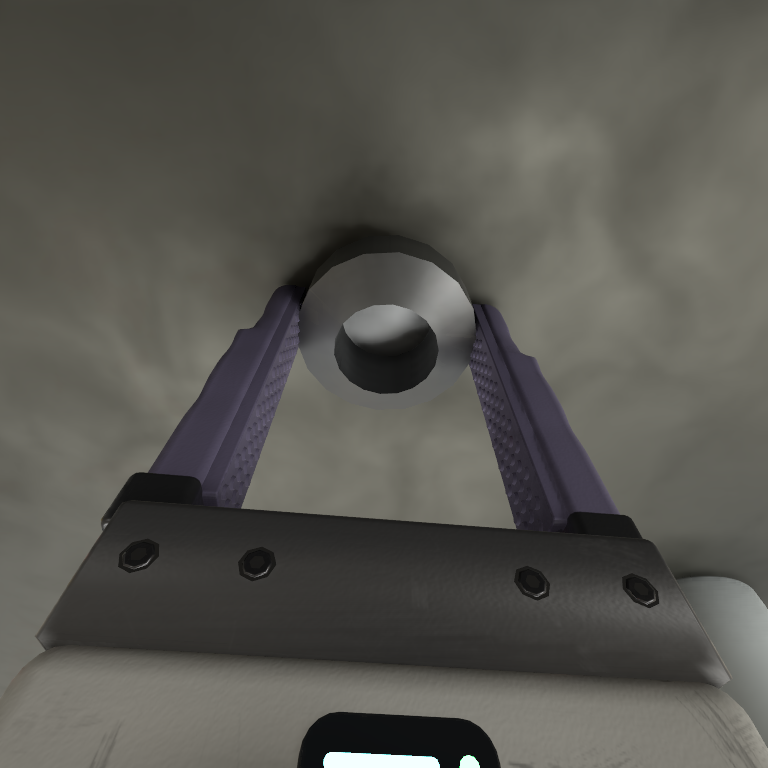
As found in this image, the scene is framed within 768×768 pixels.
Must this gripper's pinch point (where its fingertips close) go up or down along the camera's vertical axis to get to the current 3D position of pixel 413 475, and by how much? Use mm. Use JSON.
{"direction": "down", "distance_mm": 74}

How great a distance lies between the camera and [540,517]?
0.086m

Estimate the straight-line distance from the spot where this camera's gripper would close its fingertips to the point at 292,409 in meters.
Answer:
0.064

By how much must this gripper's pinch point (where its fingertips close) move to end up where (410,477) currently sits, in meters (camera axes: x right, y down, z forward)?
(0.012, 0.075, 0.054)

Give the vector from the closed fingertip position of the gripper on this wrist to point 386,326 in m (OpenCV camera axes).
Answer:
(0.000, 0.004, 0.003)

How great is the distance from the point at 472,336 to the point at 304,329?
5.9 cm

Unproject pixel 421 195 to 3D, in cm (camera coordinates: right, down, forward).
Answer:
(1.2, -6.2, 14.1)

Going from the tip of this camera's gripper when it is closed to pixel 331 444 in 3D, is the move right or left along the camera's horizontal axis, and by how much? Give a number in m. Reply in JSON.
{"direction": "left", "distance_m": 0.027}

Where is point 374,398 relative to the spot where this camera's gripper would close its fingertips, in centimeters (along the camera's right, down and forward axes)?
(-0.5, 3.2, -0.5)

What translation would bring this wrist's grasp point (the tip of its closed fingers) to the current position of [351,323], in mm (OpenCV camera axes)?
(-14, 3, 2)

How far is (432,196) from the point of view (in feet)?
0.463

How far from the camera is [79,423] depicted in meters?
0.201

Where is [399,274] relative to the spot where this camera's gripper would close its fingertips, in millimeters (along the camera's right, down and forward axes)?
(4, -8, -32)

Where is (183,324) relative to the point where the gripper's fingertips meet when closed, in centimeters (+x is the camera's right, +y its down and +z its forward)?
(-8.1, 0.3, 0.4)

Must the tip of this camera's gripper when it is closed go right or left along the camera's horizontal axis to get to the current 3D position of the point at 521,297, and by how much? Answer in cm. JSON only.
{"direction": "right", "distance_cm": 5.1}

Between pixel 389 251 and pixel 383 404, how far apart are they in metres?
0.059

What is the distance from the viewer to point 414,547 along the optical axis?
0.198 ft

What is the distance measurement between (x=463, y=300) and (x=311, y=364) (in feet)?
0.193

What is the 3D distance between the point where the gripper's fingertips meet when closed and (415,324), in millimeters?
12

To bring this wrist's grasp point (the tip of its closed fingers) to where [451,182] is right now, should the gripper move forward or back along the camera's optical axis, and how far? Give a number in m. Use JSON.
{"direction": "back", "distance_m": 0.027}
